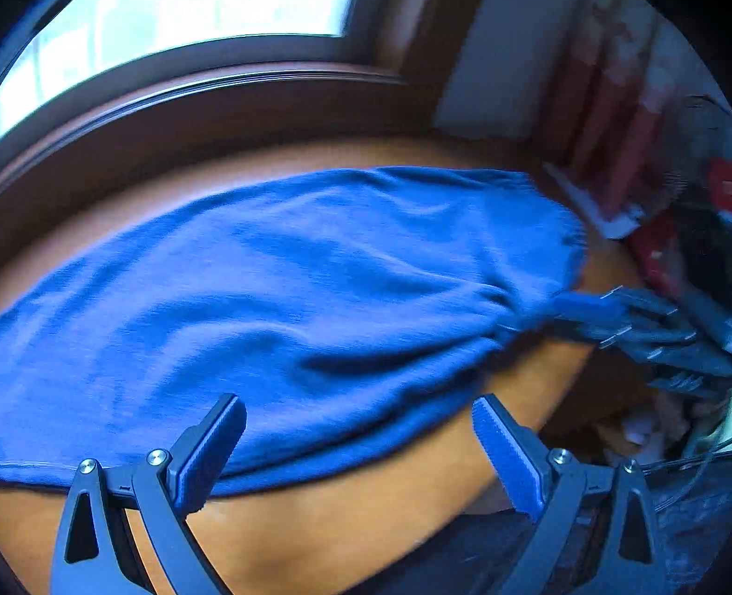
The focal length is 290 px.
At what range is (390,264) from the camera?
211mm

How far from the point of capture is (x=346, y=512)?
0.424 ft

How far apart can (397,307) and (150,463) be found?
0.557 ft

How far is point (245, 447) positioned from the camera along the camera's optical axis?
0.124m

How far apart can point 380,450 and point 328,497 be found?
0.137 feet

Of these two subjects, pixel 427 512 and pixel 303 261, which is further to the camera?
pixel 303 261

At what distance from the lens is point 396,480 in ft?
0.477

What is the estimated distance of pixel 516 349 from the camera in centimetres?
21.5

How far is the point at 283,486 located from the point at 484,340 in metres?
0.155

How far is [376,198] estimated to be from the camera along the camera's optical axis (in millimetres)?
264

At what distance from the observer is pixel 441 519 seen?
0.134 m

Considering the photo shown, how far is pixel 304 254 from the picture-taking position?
20.8 centimetres

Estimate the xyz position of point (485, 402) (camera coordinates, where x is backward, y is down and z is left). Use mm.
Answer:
(-104, 43, -49)

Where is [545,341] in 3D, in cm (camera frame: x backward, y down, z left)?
(-22.8, 4.0, -16.9)

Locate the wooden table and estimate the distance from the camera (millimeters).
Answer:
(349, 515), 128 millimeters

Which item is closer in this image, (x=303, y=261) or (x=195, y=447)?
(x=195, y=447)

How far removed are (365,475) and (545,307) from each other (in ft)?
0.579

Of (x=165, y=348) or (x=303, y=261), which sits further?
(x=303, y=261)
